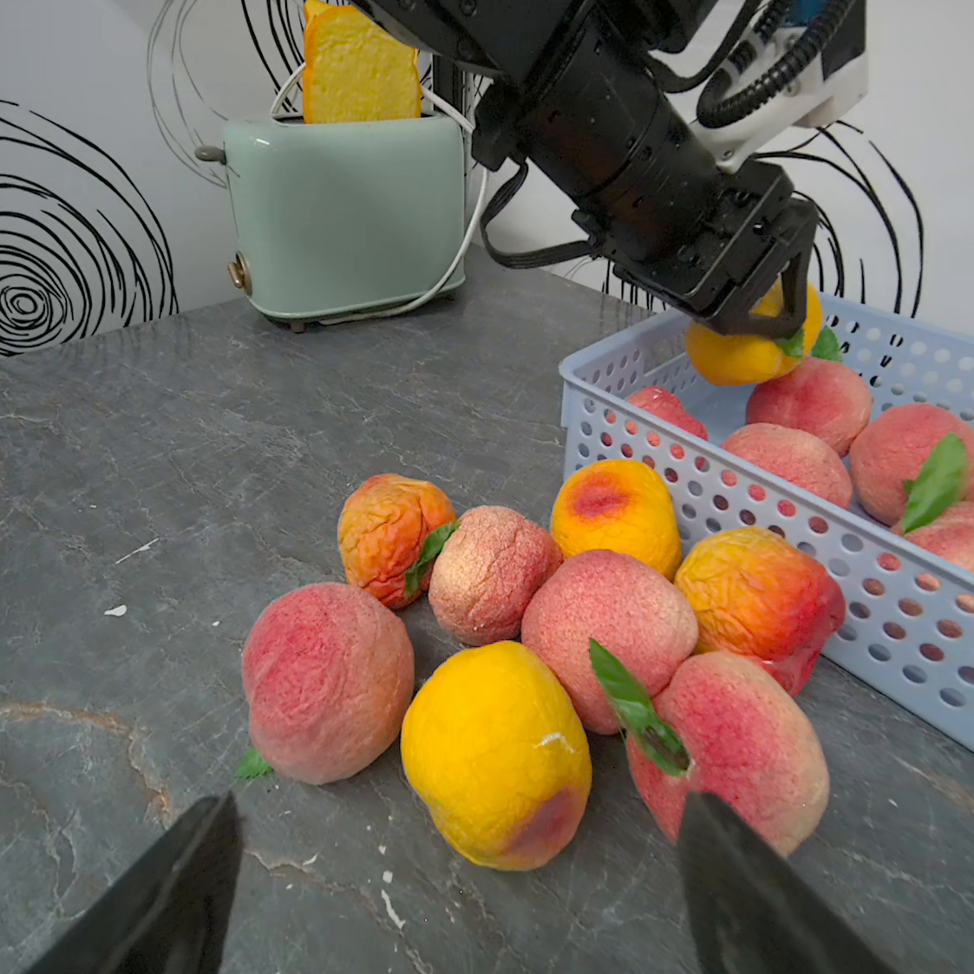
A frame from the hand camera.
**Estimate the distance between the fingertips and the loose peaches at [609, 633]. I need it in millimetres. No need to be exact.**
143

